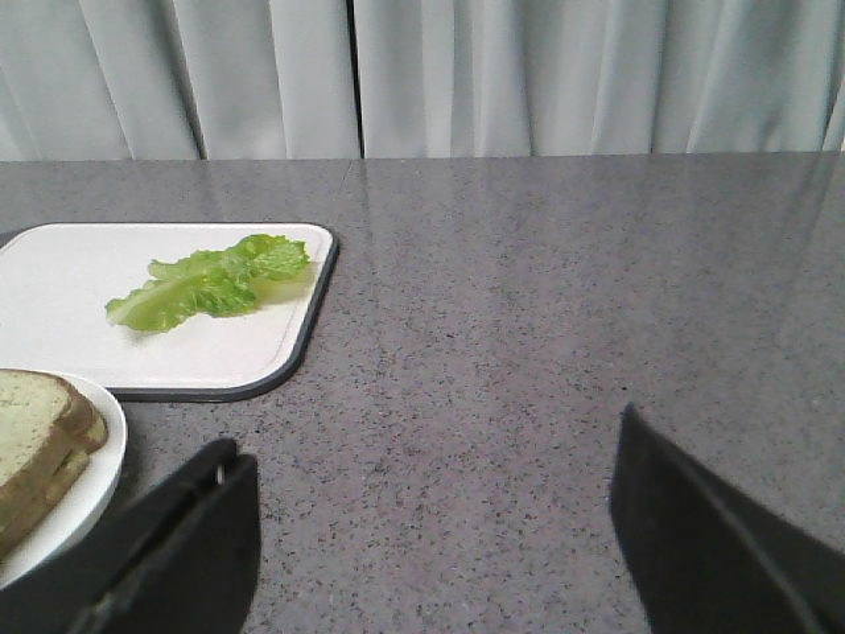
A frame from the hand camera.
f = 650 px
In this image, the bread at x=50, y=425 sits on the gripper's left.
The up/down move of the end effector in its own frame that lines it up with the plate at x=74, y=515 is 15 cm down.
To bring the tool in line with the plate at x=74, y=515, nudge it left.
The remaining forward travel before the fingers are even with the bread at x=50, y=425 is 21 cm.
